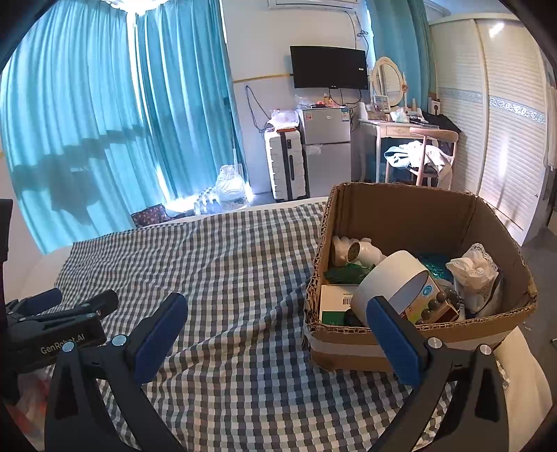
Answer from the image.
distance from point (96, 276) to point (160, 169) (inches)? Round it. 72in
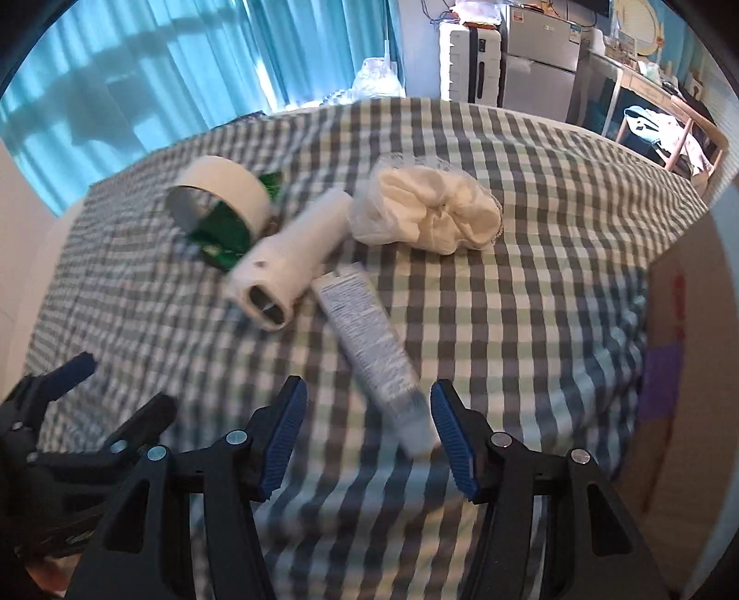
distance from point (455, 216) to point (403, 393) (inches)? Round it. 4in
